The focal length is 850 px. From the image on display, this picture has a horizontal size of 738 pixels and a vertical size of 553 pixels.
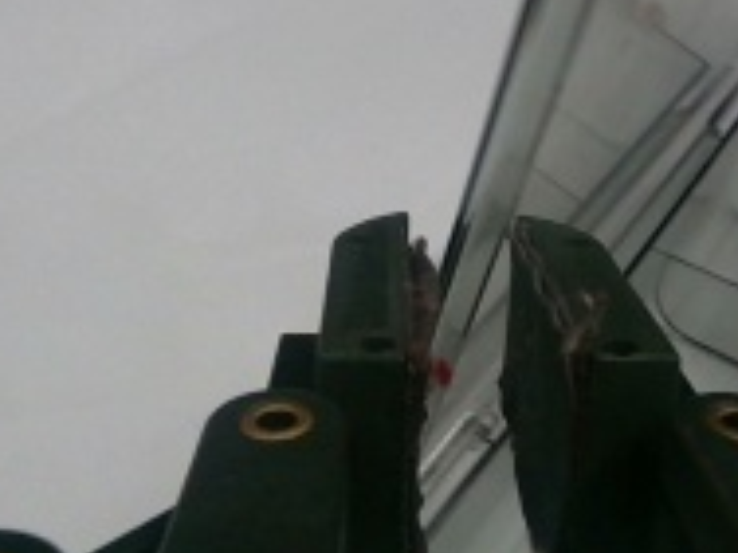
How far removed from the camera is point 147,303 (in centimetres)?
24.0

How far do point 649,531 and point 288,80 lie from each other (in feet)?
0.888

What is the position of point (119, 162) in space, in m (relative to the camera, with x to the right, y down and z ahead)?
(-0.084, -0.038, 0.285)

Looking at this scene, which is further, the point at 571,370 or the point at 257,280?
the point at 257,280

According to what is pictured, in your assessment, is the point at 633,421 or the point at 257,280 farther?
the point at 257,280

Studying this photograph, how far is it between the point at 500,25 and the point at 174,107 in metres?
0.142

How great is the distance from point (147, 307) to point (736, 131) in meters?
0.169

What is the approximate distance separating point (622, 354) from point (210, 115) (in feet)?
0.827

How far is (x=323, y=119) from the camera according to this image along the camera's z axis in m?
0.306

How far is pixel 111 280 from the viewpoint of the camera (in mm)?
246

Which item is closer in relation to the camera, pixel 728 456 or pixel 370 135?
pixel 728 456

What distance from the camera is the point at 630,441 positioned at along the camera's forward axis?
3.01 inches

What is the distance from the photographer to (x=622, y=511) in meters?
0.079

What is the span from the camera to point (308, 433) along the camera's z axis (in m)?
0.070

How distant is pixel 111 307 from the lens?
0.784 ft

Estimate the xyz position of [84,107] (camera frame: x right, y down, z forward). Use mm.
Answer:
(-104, -62, 309)

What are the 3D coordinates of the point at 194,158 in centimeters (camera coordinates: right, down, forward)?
(-5.9, -4.0, 28.8)

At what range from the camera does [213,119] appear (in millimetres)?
305

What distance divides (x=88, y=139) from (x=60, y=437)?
12.4 cm

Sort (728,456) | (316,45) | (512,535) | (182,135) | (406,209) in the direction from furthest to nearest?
(316,45), (182,135), (406,209), (512,535), (728,456)

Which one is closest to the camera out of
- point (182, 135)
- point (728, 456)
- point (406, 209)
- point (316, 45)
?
point (728, 456)

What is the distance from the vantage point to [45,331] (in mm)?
232

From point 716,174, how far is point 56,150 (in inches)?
8.32
